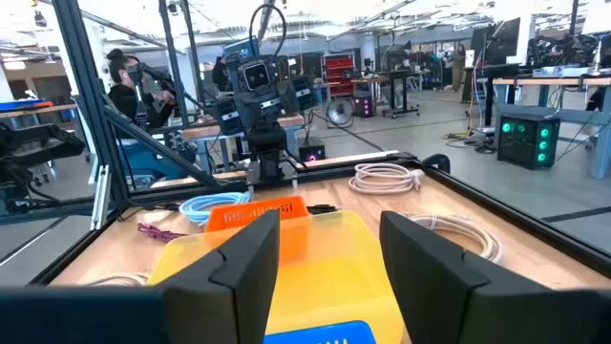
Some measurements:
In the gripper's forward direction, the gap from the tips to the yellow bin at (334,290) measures 0.205 metres.
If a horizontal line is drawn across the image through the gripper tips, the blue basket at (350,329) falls below it.
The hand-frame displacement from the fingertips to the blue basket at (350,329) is 0.027 metres right, 0.149 metres down and 0.090 metres forward.
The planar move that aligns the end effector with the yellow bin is 0.027 metres right and 0.213 metres down.
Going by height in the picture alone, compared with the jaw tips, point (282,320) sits lower.
